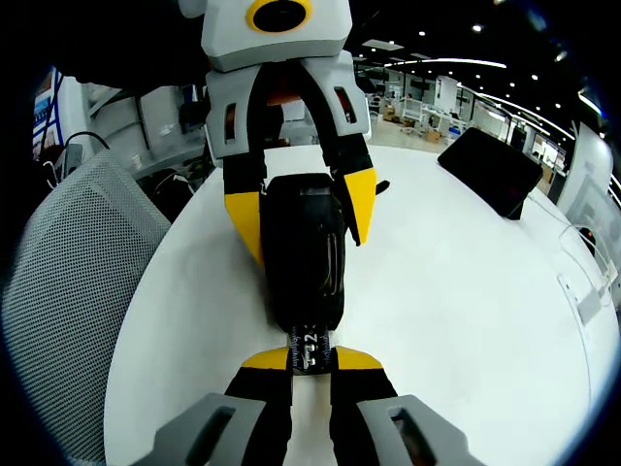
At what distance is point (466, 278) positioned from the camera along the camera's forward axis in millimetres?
163

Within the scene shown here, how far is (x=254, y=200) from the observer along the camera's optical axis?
11.3cm

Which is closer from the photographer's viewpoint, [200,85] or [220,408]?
[220,408]

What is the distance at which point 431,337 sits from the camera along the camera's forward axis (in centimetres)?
12.8

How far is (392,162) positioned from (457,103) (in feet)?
17.837

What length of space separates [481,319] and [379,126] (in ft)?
13.808

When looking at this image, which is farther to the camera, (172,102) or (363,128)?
(172,102)

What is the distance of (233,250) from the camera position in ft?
0.676

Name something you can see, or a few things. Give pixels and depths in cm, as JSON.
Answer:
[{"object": "blade", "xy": [308, 347], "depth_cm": 11.6}]

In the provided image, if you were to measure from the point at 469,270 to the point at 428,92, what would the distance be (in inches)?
228.53

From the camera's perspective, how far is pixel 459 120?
110.44 inches

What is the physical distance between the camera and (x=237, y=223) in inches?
4.60

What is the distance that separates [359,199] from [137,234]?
0.881 feet

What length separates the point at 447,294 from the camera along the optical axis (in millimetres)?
153

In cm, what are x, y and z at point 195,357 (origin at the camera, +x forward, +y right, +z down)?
(12.2, -9.0, 8.5)

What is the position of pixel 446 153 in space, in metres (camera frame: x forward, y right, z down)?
(0.373, 0.316, -0.218)

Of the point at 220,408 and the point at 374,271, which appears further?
the point at 374,271

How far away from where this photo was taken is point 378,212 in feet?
0.798
